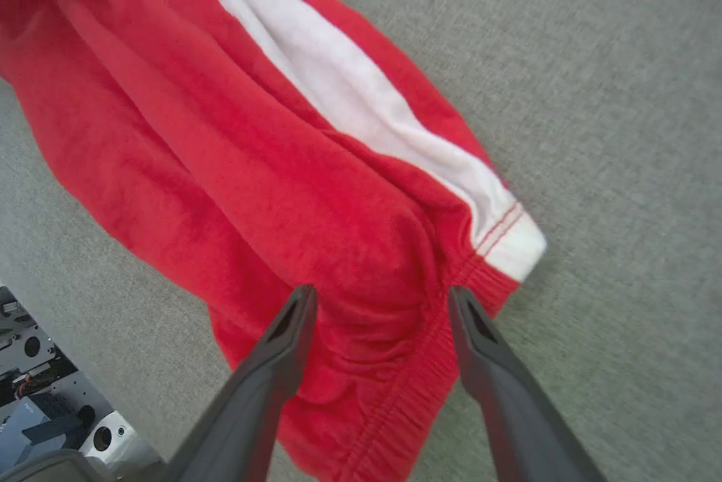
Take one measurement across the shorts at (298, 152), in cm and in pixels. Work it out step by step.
Actual size ≈ 12.9 cm
Edges: (158, 270), (409, 59)
Size in the image = √((409 − 158)² + (270 − 59)²) = 328 px
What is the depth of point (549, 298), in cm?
12.8
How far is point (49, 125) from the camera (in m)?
0.157
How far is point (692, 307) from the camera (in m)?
0.120
